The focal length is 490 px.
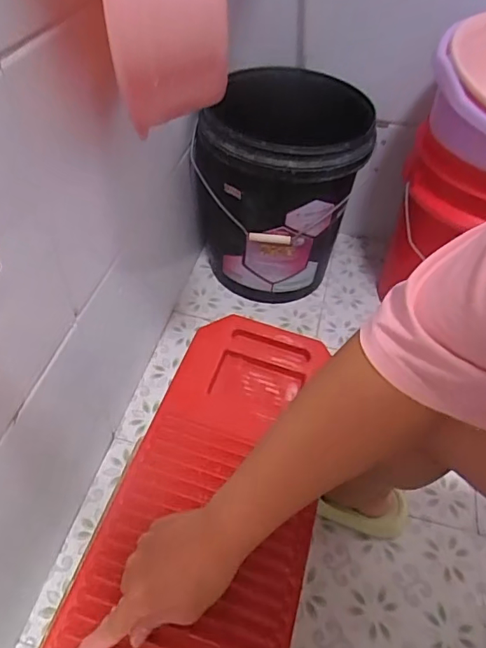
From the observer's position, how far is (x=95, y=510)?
2.477 feet

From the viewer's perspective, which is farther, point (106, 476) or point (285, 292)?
point (285, 292)

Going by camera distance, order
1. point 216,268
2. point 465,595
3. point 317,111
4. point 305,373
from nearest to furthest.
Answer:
1. point 305,373
2. point 465,595
3. point 317,111
4. point 216,268

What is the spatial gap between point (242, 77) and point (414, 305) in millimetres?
826

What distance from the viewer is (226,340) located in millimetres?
643

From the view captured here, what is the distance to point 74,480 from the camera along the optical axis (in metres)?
0.732

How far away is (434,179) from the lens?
2.714ft

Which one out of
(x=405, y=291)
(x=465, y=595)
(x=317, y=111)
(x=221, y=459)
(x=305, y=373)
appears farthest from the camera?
(x=317, y=111)

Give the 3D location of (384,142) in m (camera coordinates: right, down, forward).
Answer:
(0.305, -0.390, 1.060)

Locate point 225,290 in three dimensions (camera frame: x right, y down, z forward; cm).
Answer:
(-4.0, -7.6, 111.3)

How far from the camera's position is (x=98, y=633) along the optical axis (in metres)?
0.378

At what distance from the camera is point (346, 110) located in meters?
1.058

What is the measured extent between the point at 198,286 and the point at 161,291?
93mm

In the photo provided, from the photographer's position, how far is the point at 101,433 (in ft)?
2.673

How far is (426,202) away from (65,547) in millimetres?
796

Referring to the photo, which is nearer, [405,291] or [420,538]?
[405,291]

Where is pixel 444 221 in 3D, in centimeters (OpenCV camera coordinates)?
(34.8, -17.7, 84.9)

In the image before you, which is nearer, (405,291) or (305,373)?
(405,291)

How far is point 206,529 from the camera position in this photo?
364 millimetres

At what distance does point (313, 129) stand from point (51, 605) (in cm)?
99.3

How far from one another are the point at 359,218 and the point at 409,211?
1.352 ft

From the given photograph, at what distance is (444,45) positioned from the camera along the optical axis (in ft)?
2.328

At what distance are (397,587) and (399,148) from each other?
87.6 cm
